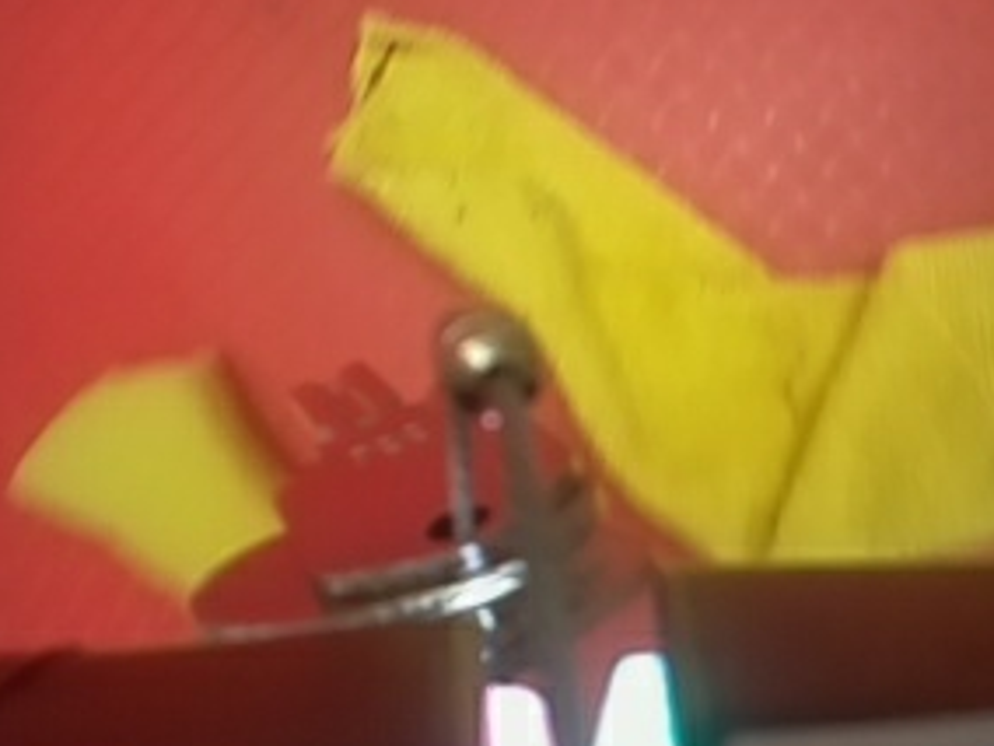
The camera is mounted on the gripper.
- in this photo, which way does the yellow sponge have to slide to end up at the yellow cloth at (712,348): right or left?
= right
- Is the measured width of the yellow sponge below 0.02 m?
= No.
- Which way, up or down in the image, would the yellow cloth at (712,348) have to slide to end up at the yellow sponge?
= down
